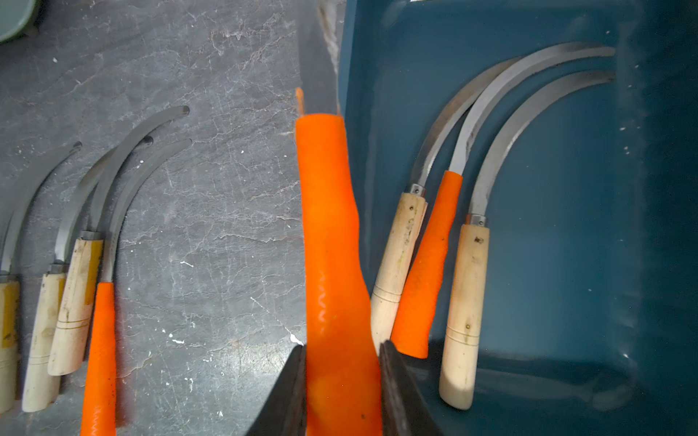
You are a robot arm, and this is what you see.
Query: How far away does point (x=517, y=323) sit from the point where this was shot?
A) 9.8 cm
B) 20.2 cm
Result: B
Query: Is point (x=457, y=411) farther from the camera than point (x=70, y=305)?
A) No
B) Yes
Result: A
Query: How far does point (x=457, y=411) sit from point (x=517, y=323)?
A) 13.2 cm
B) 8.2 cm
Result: B
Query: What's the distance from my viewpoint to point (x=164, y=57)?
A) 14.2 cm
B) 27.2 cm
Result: B
